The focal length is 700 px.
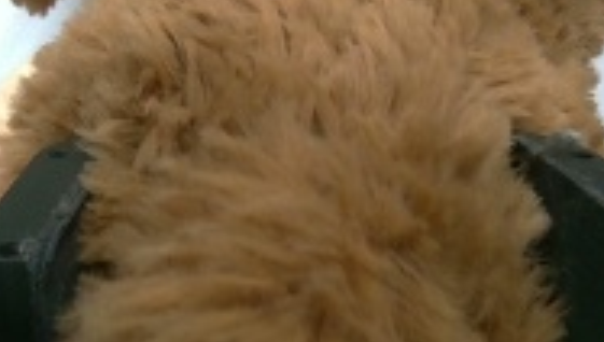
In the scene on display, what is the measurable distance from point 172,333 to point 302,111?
30 mm

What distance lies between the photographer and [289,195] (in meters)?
0.08

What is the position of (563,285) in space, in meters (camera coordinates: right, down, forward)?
(0.031, 0.013, 0.086)

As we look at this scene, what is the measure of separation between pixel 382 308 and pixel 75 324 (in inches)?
1.30

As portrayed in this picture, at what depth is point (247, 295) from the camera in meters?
0.07

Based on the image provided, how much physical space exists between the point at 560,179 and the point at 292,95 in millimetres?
34

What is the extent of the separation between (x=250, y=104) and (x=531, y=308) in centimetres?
4.1

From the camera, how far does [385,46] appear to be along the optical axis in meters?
0.09

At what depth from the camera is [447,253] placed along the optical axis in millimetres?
83

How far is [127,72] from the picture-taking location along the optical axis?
86 millimetres

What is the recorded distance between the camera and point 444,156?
0.09m

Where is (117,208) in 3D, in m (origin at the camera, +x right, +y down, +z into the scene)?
(-0.021, 0.004, 0.080)

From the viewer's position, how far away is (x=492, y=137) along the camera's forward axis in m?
0.09

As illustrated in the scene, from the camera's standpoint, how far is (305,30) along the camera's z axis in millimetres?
89

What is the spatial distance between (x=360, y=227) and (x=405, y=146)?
0.040ft

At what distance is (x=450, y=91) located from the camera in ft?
0.30

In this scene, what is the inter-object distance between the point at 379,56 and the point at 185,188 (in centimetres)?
3.0

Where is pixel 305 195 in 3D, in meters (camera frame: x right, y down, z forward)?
(0.000, 0.003, 0.080)
